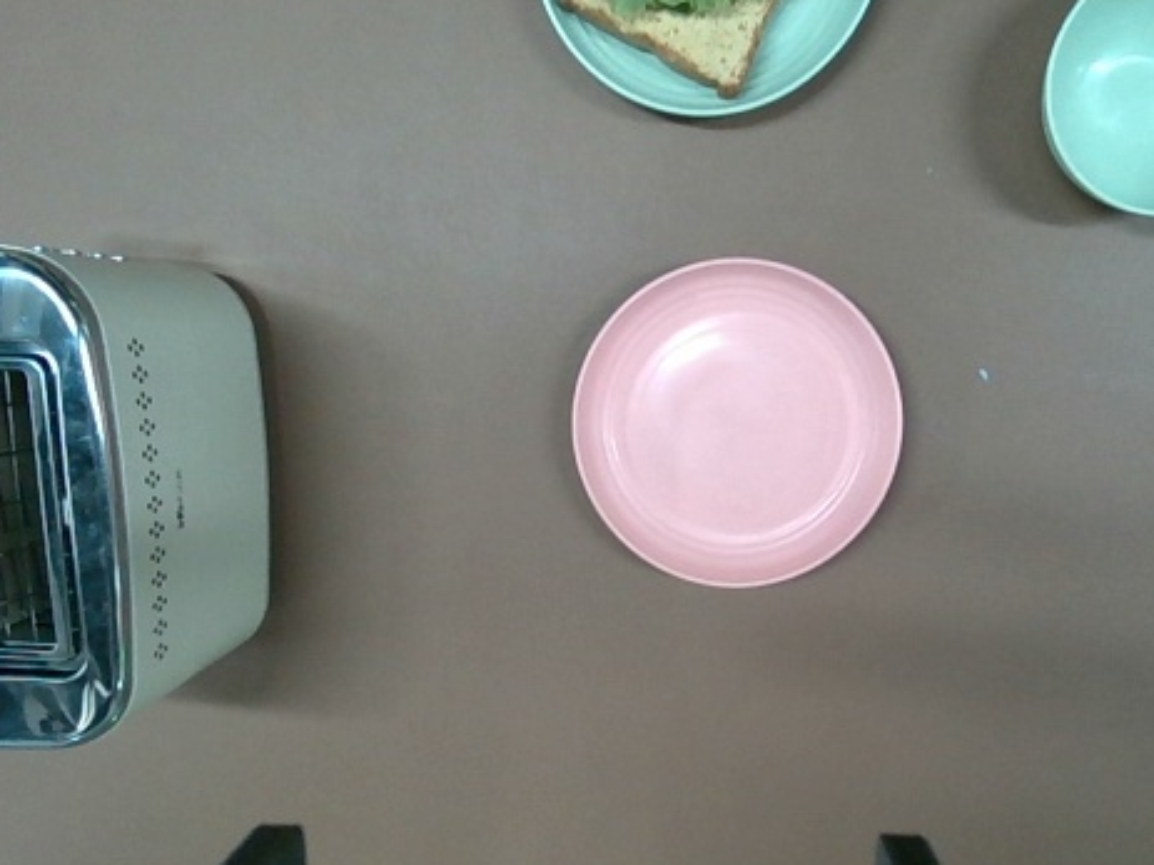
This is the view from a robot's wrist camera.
The real width of the pink plate at (736, 400) is roughly 0.20 m.
distance from the pastel blue plate at (821, 13) to the pink plate at (736, 400) is roughly 0.23 m
Looking through the camera, the pink plate at (736, 400) is about 0.60 m away.
